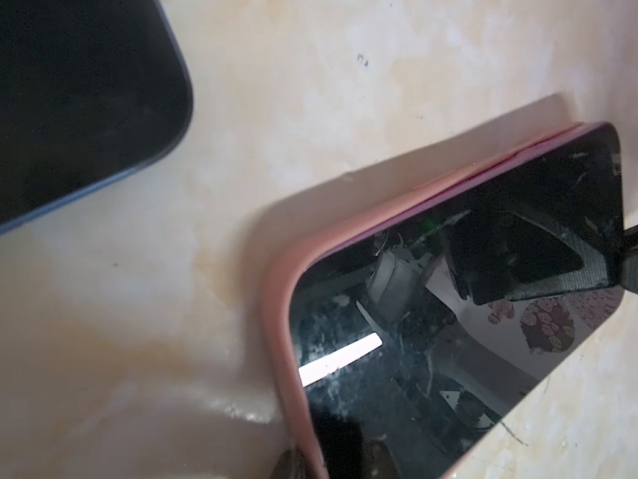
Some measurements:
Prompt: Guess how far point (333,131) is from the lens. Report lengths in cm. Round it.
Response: Roughly 10 centimetres from the viewpoint.

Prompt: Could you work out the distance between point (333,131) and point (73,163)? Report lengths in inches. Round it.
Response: approx 2 inches

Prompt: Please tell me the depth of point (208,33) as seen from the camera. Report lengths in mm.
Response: Around 81 millimetres.

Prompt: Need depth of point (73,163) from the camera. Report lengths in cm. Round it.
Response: That's 6 centimetres.

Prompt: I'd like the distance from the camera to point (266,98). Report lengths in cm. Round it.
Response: 9 centimetres.

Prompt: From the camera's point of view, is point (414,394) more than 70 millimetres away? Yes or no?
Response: Yes.

